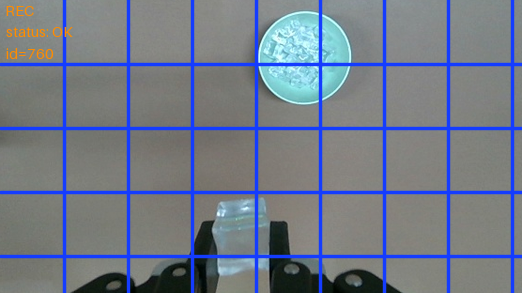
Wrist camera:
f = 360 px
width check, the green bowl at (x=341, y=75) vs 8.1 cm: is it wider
Yes.
